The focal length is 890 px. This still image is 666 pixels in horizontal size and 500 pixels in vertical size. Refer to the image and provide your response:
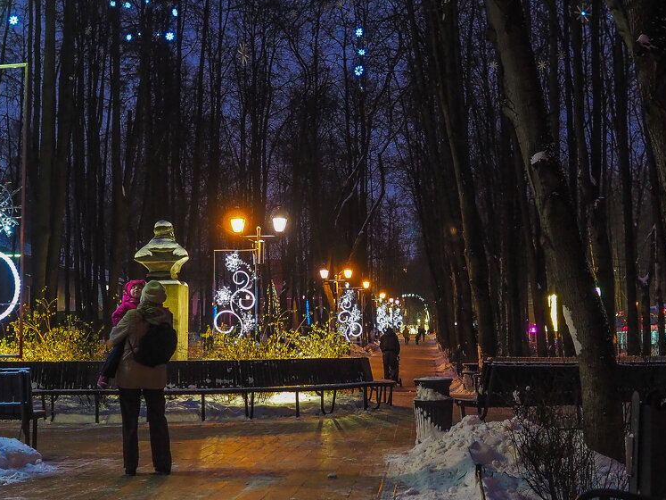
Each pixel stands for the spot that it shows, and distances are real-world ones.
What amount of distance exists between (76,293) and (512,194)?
648 inches

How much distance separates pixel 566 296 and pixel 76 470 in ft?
16.9

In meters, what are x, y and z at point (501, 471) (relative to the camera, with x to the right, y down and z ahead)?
(1.38, 1.81, 7.29)

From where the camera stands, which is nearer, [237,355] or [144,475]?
[144,475]

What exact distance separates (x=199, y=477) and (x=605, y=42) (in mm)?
19308

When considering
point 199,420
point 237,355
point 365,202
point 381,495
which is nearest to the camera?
point 381,495

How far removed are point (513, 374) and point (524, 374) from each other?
0.19 metres

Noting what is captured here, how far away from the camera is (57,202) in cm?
1971

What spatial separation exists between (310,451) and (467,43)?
1680cm

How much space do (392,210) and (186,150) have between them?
27150mm

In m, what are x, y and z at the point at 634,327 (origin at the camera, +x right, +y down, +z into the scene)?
(7.76, 1.99, 22.88)

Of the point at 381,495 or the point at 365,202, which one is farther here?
the point at 365,202

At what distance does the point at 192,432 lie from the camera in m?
12.5

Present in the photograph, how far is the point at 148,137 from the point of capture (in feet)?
75.7

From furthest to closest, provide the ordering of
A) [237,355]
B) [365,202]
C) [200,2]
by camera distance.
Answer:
[365,202], [200,2], [237,355]

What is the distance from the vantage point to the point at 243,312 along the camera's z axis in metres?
28.4

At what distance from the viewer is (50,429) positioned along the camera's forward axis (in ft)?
43.5

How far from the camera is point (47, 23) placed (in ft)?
64.7

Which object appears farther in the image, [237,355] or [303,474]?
[237,355]

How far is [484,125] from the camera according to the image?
2811cm

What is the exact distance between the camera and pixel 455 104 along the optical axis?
61.3 ft

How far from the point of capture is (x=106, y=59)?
26.4 meters

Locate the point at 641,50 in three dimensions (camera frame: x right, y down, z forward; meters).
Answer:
(2.20, -1.42, 6.32)
